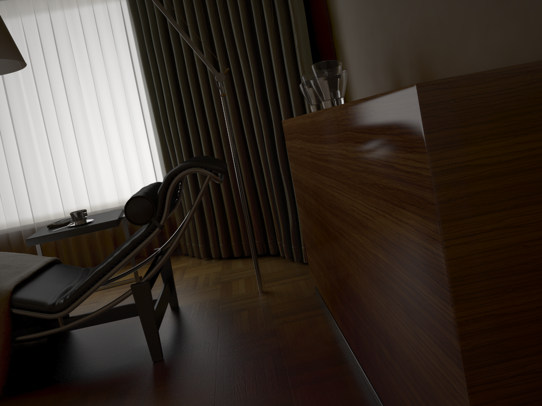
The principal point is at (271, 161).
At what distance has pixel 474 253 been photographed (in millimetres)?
677

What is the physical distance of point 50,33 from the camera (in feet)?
11.9

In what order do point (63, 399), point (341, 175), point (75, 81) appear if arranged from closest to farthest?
point (341, 175)
point (63, 399)
point (75, 81)

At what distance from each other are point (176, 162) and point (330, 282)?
81.5 inches

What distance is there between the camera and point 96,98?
3.69 metres

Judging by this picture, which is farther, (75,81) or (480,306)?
(75,81)

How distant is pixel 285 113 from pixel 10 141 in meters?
2.28

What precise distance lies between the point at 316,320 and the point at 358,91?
1.17 meters

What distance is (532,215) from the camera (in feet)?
2.24

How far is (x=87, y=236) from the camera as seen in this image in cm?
371

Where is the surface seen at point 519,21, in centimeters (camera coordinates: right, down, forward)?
(58, -32, 109)

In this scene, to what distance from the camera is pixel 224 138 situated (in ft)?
10.5

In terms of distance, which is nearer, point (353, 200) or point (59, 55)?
point (353, 200)

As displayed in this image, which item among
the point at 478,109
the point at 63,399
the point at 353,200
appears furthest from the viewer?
the point at 63,399

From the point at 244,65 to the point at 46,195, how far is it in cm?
197

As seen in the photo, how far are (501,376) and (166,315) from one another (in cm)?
207

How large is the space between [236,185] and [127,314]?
4.05 feet

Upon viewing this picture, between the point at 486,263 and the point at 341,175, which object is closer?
the point at 486,263

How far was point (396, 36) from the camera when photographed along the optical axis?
5.96 feet

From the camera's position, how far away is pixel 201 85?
3237 mm

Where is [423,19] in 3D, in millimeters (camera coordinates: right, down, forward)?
(510, -474, 1566)

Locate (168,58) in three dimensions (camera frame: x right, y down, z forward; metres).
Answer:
(-0.74, -0.74, 3.38)

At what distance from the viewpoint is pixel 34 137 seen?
3.68 meters
